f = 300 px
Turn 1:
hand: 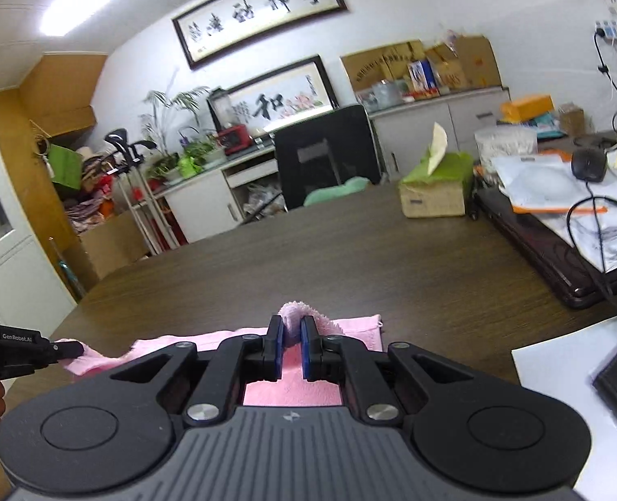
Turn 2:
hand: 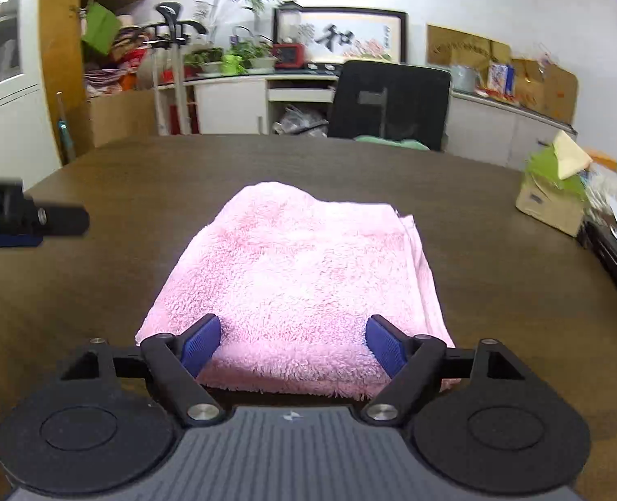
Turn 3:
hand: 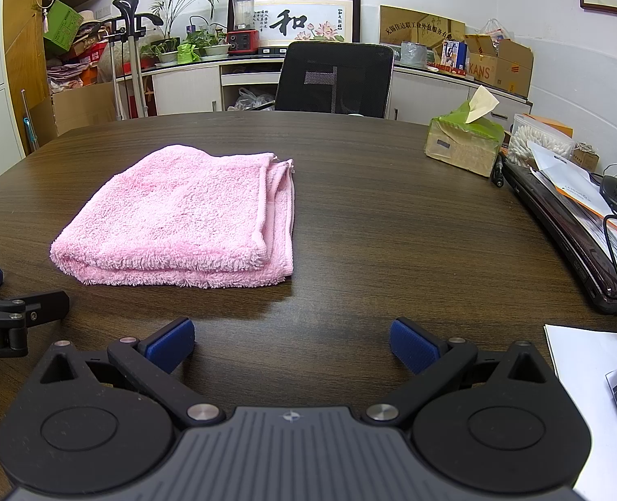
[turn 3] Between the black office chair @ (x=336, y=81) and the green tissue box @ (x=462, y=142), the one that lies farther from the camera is the black office chair.
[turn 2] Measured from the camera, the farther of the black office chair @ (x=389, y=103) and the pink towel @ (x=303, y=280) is the black office chair.
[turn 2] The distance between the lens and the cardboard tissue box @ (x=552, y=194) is 10.8 inches.
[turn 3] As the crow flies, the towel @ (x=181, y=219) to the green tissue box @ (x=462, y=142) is 13.1 inches.
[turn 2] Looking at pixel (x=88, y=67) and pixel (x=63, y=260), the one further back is pixel (x=88, y=67).
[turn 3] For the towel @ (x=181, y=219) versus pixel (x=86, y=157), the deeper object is pixel (x=86, y=157).
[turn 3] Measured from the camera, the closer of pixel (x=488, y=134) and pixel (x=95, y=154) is pixel (x=488, y=134).
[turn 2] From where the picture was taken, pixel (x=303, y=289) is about 6.6 inches away.
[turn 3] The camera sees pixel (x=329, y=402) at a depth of 4.9 inches.
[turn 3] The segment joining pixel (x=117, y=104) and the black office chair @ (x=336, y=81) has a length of 48.2 inches.
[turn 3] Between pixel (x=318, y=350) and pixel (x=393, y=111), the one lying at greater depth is pixel (x=393, y=111).
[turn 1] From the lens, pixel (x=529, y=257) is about 9.4 inches away.
